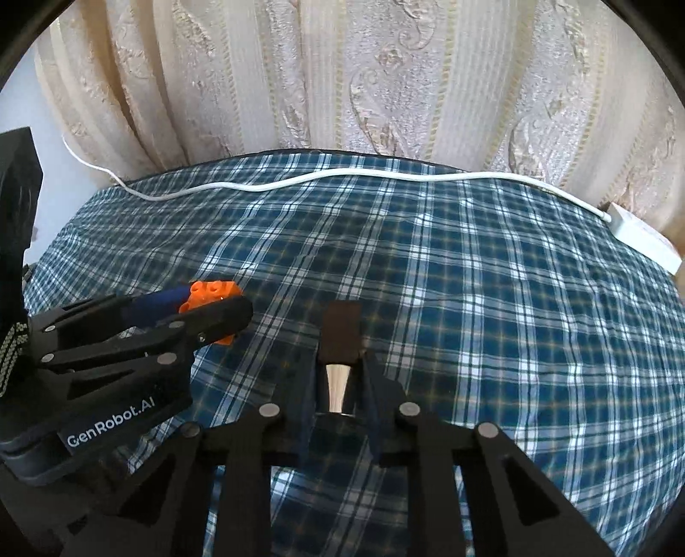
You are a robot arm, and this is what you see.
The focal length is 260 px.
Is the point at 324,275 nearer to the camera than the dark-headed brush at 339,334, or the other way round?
the dark-headed brush at 339,334

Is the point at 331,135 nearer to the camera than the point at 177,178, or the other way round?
the point at 331,135

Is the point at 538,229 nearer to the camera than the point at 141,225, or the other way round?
the point at 538,229

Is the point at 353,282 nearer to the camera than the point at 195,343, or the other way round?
the point at 195,343

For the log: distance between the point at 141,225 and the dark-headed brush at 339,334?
29.7 cm

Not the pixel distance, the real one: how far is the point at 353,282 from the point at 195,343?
9.9 cm

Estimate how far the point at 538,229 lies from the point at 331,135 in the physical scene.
24.0 cm

